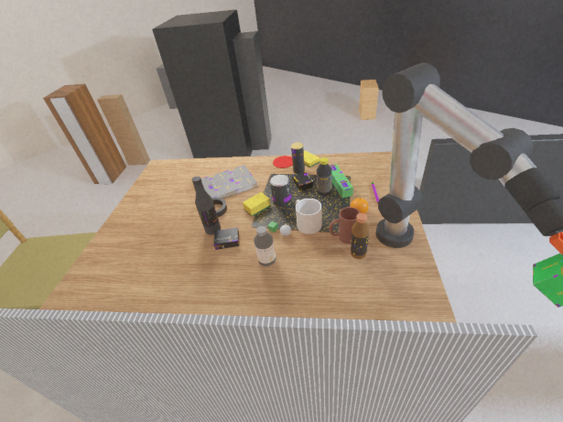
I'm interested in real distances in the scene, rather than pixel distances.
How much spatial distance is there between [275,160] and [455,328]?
1106mm

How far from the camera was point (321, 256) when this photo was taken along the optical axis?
3.377ft

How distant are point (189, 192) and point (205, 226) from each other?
11.95 inches

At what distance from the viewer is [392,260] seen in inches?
38.97

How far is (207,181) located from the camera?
139.2 centimetres

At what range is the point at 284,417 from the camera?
0.928 metres

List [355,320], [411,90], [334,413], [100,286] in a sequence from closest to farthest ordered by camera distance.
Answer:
[355,320]
[411,90]
[334,413]
[100,286]

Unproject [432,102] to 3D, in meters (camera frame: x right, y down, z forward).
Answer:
(0.353, -0.252, 0.733)

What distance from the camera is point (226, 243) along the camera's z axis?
1.084 meters

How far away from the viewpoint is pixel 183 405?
934mm

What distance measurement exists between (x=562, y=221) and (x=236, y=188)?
104.0 cm

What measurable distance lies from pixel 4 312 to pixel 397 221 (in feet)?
3.275

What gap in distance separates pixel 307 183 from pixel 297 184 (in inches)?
1.90

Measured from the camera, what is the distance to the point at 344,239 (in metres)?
1.049

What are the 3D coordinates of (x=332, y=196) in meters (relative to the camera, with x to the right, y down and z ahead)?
(0.205, -0.059, 1.257)

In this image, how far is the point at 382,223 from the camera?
1068mm

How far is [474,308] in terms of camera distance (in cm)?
159.6

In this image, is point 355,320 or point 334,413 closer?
point 355,320

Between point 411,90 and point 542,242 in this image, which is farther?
point 542,242

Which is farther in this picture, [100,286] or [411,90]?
[100,286]

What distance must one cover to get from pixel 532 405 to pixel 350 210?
3.722 ft

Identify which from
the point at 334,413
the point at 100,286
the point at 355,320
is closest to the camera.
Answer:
the point at 355,320

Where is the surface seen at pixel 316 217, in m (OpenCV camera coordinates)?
(0.118, 0.022, 1.067)
